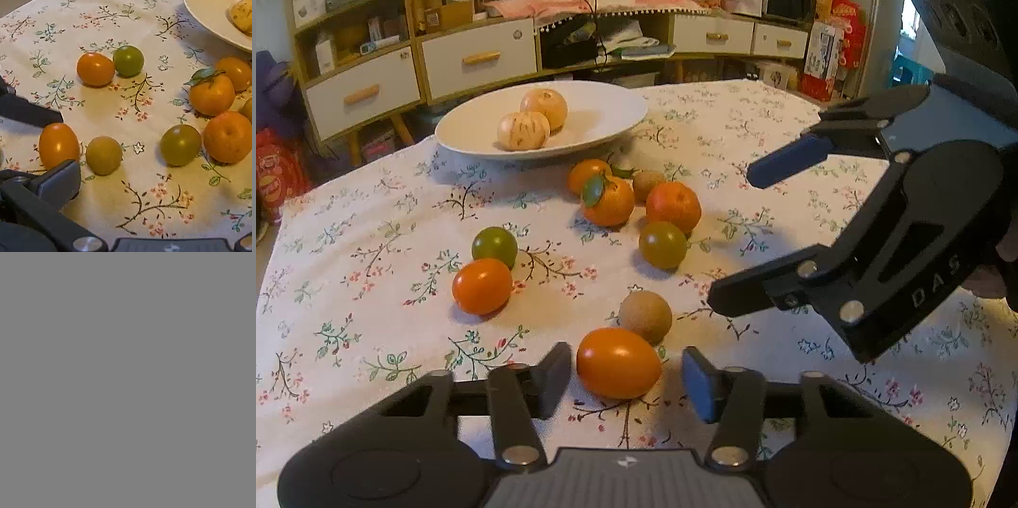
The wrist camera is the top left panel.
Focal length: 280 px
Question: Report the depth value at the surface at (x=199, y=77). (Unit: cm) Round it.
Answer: 22 cm

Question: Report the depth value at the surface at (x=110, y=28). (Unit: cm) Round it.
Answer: 32 cm

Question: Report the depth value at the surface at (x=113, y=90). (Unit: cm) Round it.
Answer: 26 cm

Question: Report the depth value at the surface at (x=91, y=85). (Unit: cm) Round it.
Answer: 26 cm

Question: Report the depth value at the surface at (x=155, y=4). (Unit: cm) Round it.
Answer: 33 cm

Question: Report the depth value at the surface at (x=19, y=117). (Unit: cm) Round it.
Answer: 21 cm

